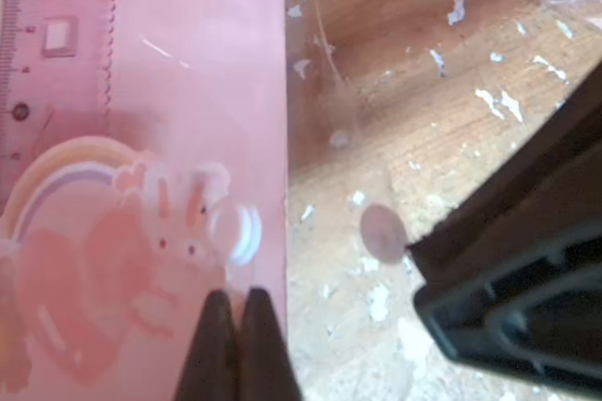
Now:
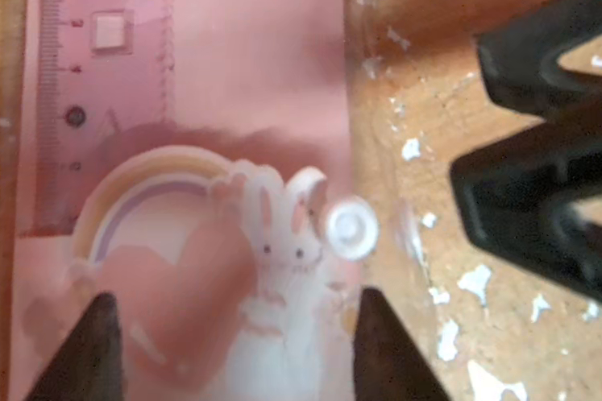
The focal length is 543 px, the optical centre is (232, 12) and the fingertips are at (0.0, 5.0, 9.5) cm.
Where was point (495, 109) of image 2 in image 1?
[409, 100]
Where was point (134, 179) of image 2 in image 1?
[55, 166]
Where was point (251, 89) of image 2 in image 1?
[188, 84]
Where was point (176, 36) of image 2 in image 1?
[116, 38]
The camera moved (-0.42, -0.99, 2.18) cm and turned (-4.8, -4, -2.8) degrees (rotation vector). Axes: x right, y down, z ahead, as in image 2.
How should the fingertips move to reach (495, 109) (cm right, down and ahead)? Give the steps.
Match in image 1: (409, 100)
Lens distortion: small
Corrected for the turn = (409, 100) rotated by (4.8, 4, 2.8) degrees = (446, 65)
Shift in x = 446 - 495 = -49 px
Pixels from centre = 446 - 232 = 214 px
Depth = (focal length * move right - pixels from centre * move ahead) / shift = (543 * (-0.42) - 214 * 2.18) / (-49) = (-228.06 - 466.52) / (-49) = -694.58 / (-49) = 14.2 cm
Right of the camera = (x - centre x) * depth / focal length = (495 - 232) * 14.2 / 543 = 6.9 cm
Down from the camera = (y - centre y) * depth / focal length = (109 - 12) * 14.2 / 543 = 2.5 cm
Offset = (right, down, depth) - fingertips = (6.9, 2.5, 14.2) - (0.0, 5.0, 9.5) = (6.9, -2.5, 4.7) cm
Would closing now pinch that exact spot? no
